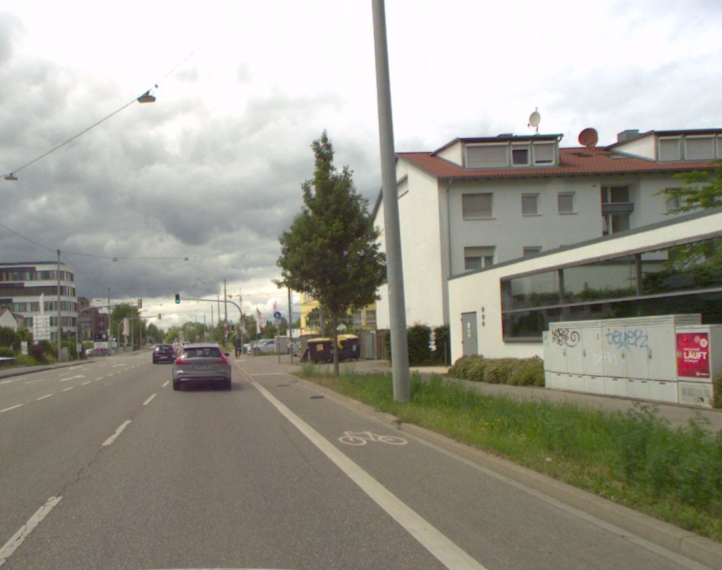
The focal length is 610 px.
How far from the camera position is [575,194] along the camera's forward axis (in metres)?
35.6

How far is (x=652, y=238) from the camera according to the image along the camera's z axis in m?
16.5

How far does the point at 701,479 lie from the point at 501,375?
13.6m

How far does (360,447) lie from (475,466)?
1.62m

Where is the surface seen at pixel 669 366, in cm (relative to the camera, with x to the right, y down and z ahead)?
(543, 157, 1316)

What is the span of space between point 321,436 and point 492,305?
15.0m

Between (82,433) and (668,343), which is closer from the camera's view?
(82,433)

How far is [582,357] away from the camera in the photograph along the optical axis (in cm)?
1567

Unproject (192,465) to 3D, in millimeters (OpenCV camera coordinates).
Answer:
(-1989, 2122, 6855)

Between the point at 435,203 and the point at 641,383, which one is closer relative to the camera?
the point at 641,383

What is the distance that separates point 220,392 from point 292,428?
754 centimetres

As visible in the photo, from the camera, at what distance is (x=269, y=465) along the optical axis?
7025 millimetres

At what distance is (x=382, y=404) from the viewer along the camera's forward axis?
1237 cm

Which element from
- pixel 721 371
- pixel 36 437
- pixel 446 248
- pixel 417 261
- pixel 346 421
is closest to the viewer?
pixel 36 437

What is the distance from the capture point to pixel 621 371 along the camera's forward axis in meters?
14.4

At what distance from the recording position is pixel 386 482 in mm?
6431

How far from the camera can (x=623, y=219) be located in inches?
1491

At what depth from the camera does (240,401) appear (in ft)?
47.5

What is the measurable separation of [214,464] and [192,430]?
2.94 m

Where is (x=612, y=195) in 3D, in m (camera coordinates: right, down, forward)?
(12.27, -4.41, 36.83)

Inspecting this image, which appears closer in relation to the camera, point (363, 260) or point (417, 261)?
point (363, 260)

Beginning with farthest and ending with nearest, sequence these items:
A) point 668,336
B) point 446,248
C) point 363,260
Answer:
point 446,248
point 363,260
point 668,336

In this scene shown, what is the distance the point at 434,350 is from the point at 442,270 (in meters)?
5.86
